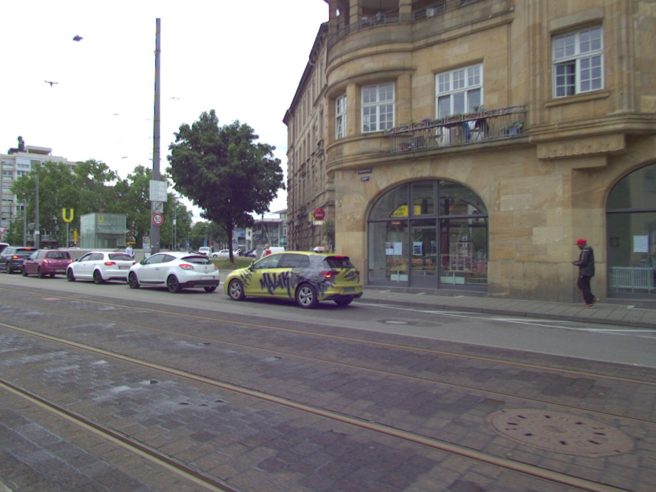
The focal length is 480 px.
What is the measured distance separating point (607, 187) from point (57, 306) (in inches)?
578

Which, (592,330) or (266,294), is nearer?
(592,330)

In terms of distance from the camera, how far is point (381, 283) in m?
17.7

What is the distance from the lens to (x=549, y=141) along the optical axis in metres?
14.3

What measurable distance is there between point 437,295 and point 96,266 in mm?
13763

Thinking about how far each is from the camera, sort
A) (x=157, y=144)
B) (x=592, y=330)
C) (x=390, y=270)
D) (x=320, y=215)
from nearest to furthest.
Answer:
(x=592, y=330)
(x=390, y=270)
(x=157, y=144)
(x=320, y=215)

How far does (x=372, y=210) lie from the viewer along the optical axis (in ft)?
58.9

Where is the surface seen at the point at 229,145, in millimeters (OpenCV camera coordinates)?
(-7359, -7266, 35204)

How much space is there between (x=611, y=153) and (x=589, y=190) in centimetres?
107

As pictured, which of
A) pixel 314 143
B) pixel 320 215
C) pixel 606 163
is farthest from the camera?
pixel 314 143

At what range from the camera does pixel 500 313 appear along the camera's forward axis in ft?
41.4

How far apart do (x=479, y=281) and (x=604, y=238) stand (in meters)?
4.82

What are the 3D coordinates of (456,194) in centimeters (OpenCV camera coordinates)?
(481, -191, 1903)

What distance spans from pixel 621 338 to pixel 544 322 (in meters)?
1.98

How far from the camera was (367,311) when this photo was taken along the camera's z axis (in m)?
12.0

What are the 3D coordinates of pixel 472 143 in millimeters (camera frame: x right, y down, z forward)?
(4374, -3058, 15380)

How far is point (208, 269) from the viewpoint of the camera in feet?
52.9

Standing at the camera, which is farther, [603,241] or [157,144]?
[157,144]

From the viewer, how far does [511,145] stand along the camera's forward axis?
14828 millimetres

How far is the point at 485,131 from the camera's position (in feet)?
51.5

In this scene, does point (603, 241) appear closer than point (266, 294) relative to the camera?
No

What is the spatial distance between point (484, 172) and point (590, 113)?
10.0 feet

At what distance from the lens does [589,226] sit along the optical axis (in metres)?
14.3
